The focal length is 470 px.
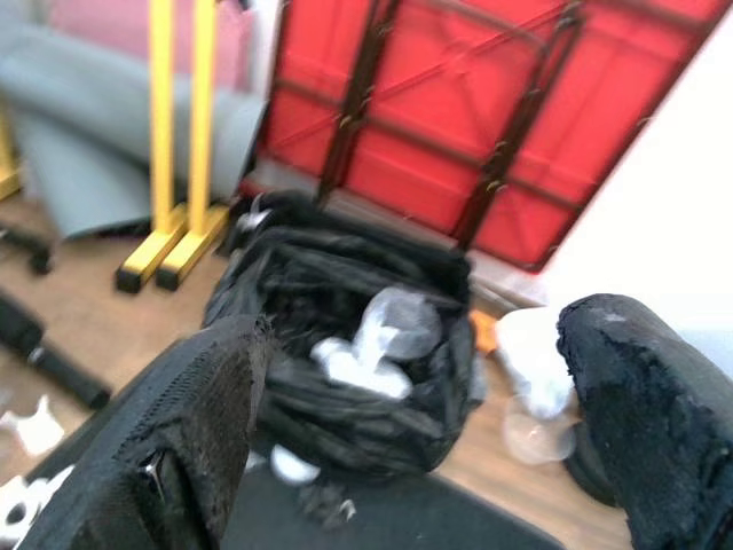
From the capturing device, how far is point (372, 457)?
83.1 centimetres

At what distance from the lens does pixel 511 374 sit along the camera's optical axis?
1179 mm

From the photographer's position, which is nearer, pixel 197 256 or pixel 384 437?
pixel 384 437

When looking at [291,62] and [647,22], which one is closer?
[647,22]

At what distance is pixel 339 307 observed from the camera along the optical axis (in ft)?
3.220

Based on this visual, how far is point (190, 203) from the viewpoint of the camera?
1.154 metres

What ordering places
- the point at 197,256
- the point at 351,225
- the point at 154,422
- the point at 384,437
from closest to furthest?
the point at 154,422, the point at 384,437, the point at 351,225, the point at 197,256

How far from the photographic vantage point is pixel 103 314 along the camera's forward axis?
103.0 centimetres

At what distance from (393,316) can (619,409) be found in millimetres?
815

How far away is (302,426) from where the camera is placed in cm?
79.7

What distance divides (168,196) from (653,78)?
1.087m

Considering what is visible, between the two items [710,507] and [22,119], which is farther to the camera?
[22,119]

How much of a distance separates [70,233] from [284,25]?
2.252 ft

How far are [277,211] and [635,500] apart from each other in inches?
37.80

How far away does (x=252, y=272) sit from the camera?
86.7 centimetres

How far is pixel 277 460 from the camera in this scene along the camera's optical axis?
33.95 inches

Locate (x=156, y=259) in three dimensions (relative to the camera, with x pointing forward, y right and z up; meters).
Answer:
(1.125, -0.502, 0.021)

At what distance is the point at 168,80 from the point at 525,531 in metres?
1.154

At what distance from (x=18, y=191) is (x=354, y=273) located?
0.959 meters

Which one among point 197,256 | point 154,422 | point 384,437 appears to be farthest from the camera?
point 197,256

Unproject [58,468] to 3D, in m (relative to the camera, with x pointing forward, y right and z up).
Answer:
(0.788, -0.515, -0.337)

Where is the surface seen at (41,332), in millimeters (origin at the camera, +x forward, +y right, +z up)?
(739, -511, -103)

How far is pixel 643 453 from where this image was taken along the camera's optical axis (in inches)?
2.98
